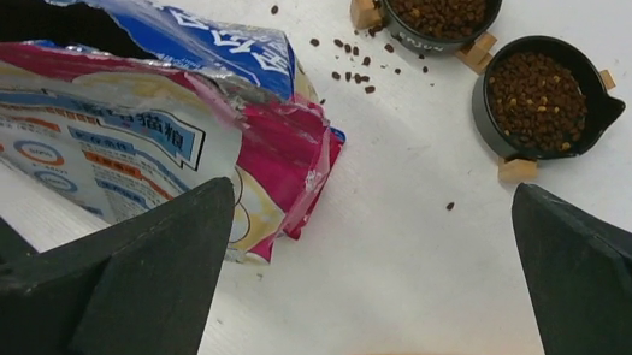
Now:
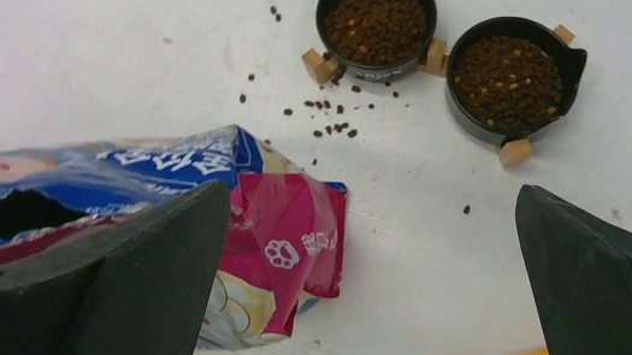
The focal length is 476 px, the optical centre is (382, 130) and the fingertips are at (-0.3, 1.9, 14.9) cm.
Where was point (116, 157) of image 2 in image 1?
[172, 13]
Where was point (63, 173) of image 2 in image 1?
[130, 7]
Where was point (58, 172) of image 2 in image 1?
[124, 4]
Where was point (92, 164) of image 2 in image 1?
[151, 10]
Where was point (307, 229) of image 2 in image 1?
[313, 165]
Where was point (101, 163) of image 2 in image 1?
[159, 13]
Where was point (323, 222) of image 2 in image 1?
[323, 163]
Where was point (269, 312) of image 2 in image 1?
[267, 232]
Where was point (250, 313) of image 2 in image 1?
[252, 227]
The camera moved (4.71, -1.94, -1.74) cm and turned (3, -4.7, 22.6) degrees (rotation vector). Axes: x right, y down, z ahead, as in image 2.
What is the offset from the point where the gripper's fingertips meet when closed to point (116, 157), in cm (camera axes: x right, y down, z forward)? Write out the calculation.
In image 1: (172, 13)
Lens distortion: small
Corrected for the turn = (172, 13) rotated by (-3, 4.7, -22.6) degrees = (195, 120)
Disparity in x = 195 - 116 = 79 px
Pixels from centre = 195 - 382 = -187 px
Depth = (focal length · move right - pixels from centre · move ahead) / disparity = (476 · 4.71 - (-187) · (-1.74)) / 79 = (2241.96 - 325.38) / 79 = 1916.58 / 79 = 24.3 cm
Right of the camera ≈ -13.8 cm
Down from the camera ≈ 1.4 cm
Offset = (right, down, depth) - fingertips = (-13.8, 1.4, 24.3) - (-0.3, 1.9, 14.9) = (-13.5, -0.5, 9.4) cm
Between the fingers? no
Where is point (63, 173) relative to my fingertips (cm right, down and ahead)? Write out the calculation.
In image 1: (130, 7)
Lens distortion: small
Corrected for the turn = (130, 7) rotated by (-3, 4.7, -22.6) degrees = (157, 130)
Disparity in x = 157 - 63 = 94 px
Pixels from centre = 157 - 382 = -225 px
Depth = (focal length · move right - pixels from centre · move ahead) / disparity = (476 · 4.71 - (-225) · (-1.74)) / 94 = (2241.96 - 391.5) / 94 = 1850.46 / 94 = 19.7 cm
Right of the camera ≈ -13.4 cm
Down from the camera ≈ 1.8 cm
Offset = (right, down, depth) - fingertips = (-13.4, 1.8, 19.7) - (-0.3, 1.9, 14.9) = (-13.1, -0.1, 4.8) cm
Between the fingers? no
